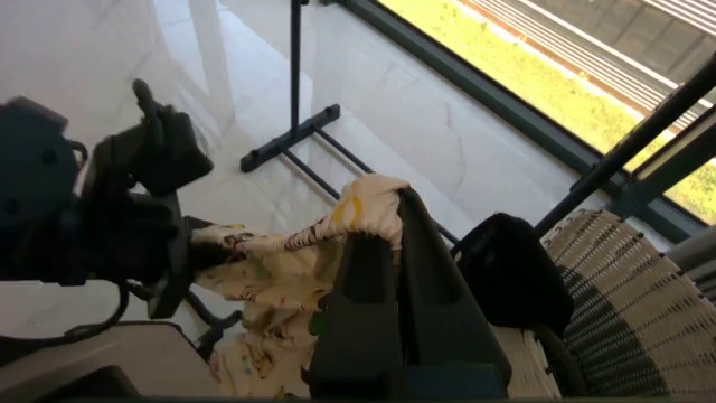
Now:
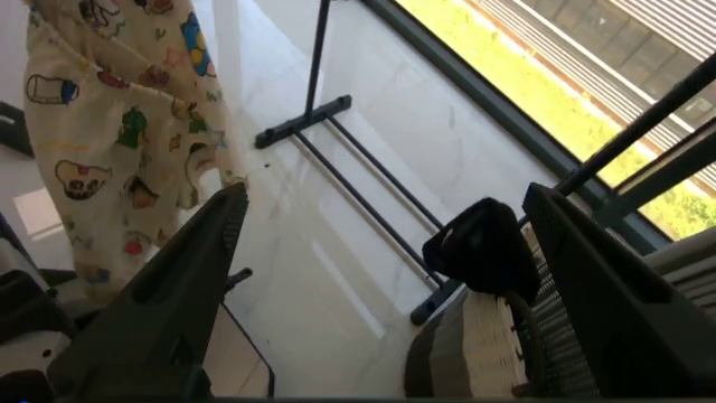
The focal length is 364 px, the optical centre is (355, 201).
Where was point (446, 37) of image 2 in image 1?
[434, 32]
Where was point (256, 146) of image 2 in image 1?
[242, 170]
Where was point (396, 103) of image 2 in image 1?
[388, 107]
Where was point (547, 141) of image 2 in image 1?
[553, 129]
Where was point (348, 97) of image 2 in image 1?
[336, 107]
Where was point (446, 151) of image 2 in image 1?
[447, 152]
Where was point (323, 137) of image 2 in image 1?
[314, 152]
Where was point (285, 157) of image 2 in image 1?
[275, 179]
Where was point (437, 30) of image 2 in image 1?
[424, 26]
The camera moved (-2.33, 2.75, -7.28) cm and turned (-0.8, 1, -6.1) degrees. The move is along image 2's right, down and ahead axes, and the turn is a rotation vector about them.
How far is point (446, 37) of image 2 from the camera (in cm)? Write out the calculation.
In image 1: (434, 32)
Lens distortion: small
Corrected for the turn = (434, 32) rotated by (0.8, -1, 6.1) degrees = (446, 36)
Disparity in y = 36 − 37 = -1 px, too small to triangulate
Depth ≈ 142.9 cm
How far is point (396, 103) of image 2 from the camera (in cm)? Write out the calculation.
In image 1: (388, 107)
Lens distortion: small
Corrected for the turn = (388, 107) rotated by (0.8, -1, 6.1) degrees = (392, 105)
Disparity in x = 392 − 396 = -4 px, too small to triangulate
Depth ≈ 125.3 cm
